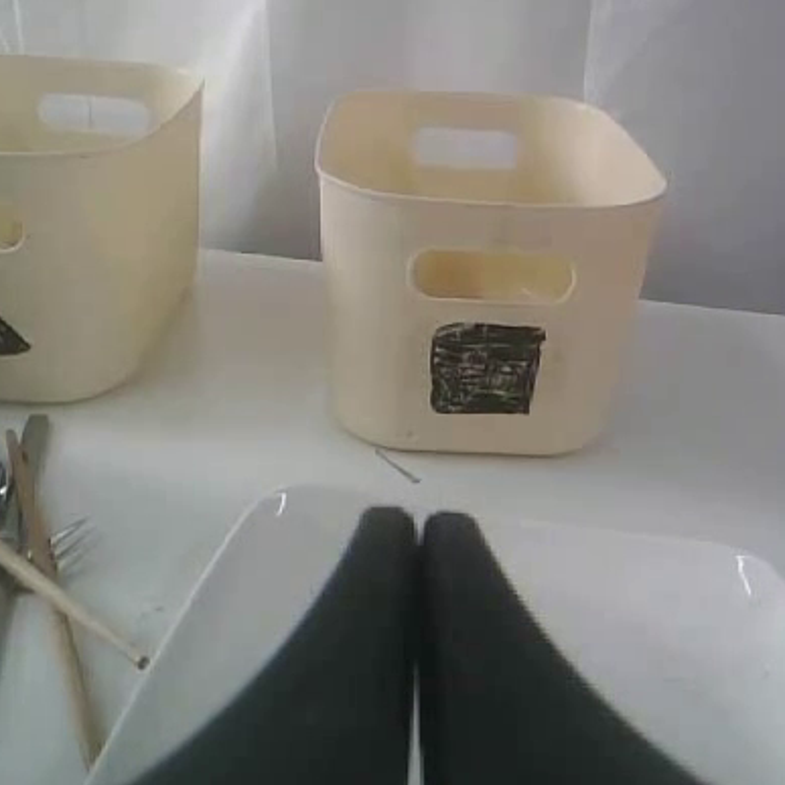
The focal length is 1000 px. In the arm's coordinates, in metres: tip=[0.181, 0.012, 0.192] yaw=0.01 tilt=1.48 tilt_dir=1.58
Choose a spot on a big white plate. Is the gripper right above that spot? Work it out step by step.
Big white plate: pixel (662, 676)
Where the gripper would land: below the image
Offset right in the image ≈ 0.103 m
Offset up in the image ≈ 0.201 m
Image right, in the arm's axes = (cos(yaw), sin(yaw)) = (cos(0.01), sin(0.01)) = (1.000, 0.010)
Image up, in the arm's axes = (-sin(yaw), cos(yaw)) = (-0.010, 1.000)
Move = offset right × image right + offset up × image up = 0.103 × (1.000, 0.010) + 0.201 × (-0.010, 1.000) = (0.101, 0.202) m
Goal = tip + move = (0.181, 0.012) + (0.101, 0.202) = (0.282, 0.214) m
Length of the move = √(0.101² + 0.202²) = 0.226 m
Lined up (within 0.02 m)? 0.226 ≥ 0.02, so no
